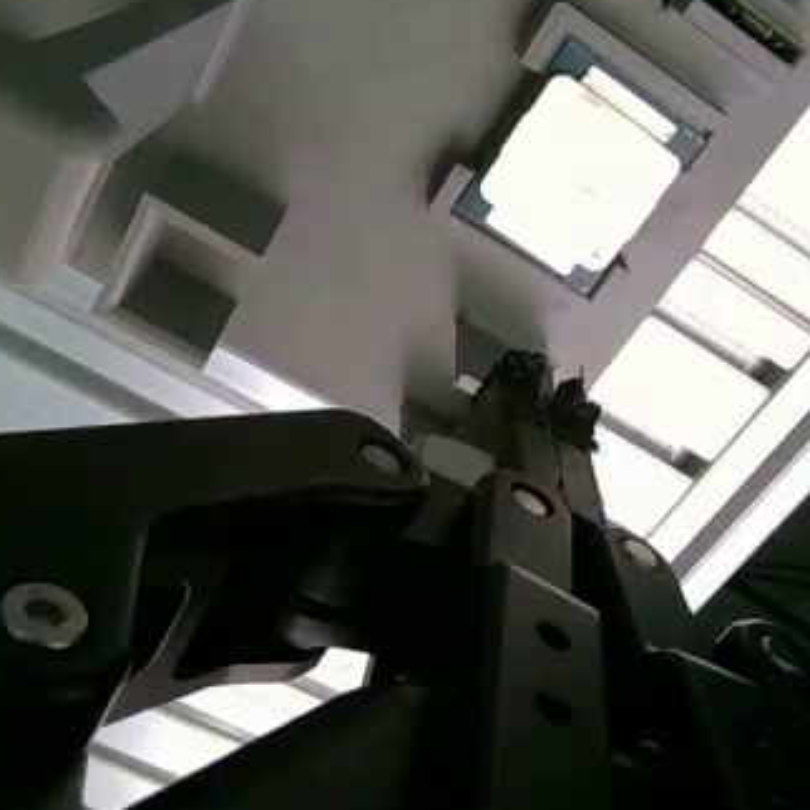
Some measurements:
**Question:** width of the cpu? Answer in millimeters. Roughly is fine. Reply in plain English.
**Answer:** roughly 44 mm

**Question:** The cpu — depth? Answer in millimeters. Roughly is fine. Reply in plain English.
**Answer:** Around 266 mm.

